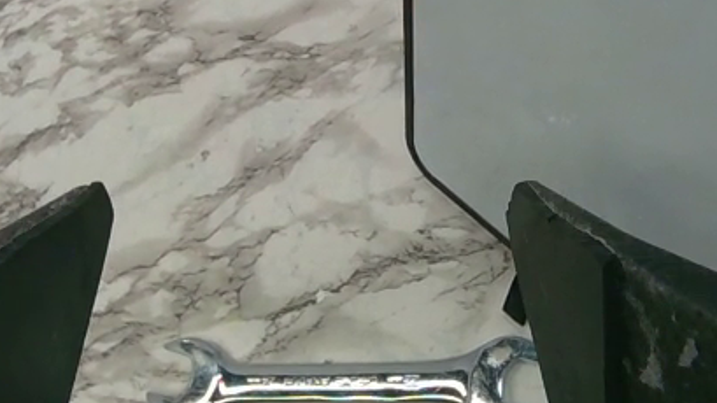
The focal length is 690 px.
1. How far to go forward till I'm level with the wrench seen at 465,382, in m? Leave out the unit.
0.03
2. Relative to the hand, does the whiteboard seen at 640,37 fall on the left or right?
right
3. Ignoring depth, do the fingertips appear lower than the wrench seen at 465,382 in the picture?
no
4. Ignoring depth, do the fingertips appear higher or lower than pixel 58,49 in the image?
lower
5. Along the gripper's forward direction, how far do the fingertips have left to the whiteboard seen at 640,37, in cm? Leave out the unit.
7
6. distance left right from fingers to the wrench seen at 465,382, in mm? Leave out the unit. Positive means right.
69
